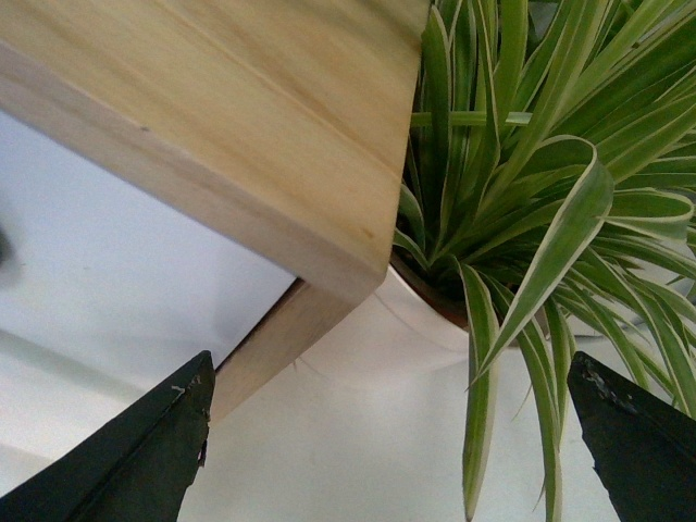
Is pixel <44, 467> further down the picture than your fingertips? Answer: Yes
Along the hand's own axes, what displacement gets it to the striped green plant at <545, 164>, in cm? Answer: Right by 7.8 centimeters / up by 1.4 centimeters / forward by 11.1 centimeters
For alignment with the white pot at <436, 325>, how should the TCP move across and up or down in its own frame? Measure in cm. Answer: Right by 3.6 centimeters / down by 6.5 centimeters
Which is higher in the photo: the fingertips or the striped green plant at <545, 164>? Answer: The striped green plant at <545, 164>
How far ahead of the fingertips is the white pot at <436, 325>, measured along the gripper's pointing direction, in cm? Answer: 9.8 centimeters
